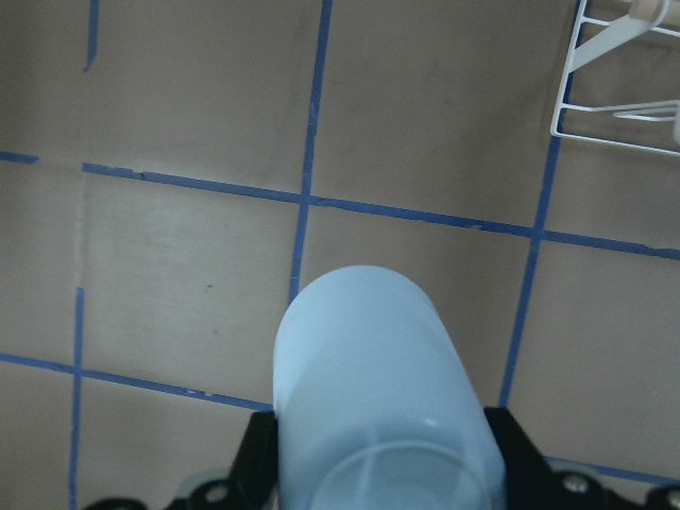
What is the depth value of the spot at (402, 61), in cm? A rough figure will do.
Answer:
48
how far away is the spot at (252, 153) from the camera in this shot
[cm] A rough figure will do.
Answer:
52
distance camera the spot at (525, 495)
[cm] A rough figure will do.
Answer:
12
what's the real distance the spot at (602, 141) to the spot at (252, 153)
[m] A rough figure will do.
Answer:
0.34
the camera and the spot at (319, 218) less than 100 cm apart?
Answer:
Yes
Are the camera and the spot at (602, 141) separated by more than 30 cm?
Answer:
Yes
